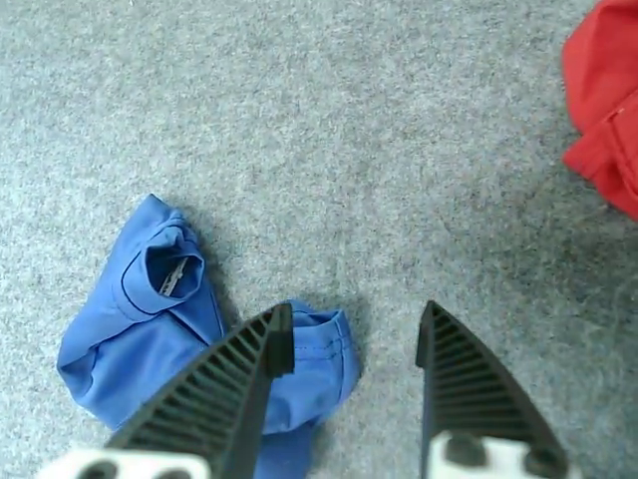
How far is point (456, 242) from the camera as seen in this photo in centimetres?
24.8

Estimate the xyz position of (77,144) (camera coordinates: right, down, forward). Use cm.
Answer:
(-18.6, -7.4, 35.0)

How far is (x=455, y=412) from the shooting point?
0.288ft

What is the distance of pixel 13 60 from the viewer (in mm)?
396

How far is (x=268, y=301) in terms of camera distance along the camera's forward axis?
273mm

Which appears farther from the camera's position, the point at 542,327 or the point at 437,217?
the point at 437,217

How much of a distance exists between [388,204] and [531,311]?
95 mm

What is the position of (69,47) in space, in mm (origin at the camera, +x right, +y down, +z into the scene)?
(-207, -161, 377)

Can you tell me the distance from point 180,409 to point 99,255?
0.264m

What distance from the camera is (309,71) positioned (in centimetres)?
30.1

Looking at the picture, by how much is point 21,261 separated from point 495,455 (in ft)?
1.204

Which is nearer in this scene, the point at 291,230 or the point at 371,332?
the point at 371,332

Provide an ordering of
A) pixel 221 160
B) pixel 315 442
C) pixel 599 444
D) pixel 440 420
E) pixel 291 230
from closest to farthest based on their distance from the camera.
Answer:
pixel 440 420 < pixel 599 444 < pixel 315 442 < pixel 291 230 < pixel 221 160

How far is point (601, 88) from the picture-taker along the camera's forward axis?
22.3cm

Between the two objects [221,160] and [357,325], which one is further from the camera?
[221,160]

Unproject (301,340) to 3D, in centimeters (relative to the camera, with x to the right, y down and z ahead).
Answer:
(-0.8, 5.0, 22.2)

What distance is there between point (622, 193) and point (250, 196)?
20.5 centimetres

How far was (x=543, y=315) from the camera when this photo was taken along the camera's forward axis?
0.228 metres

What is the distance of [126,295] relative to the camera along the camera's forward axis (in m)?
0.235

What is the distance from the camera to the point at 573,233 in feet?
0.761

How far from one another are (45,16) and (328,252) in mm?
345

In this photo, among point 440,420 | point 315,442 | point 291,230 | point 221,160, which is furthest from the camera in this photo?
point 221,160

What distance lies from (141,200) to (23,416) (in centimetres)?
16.9
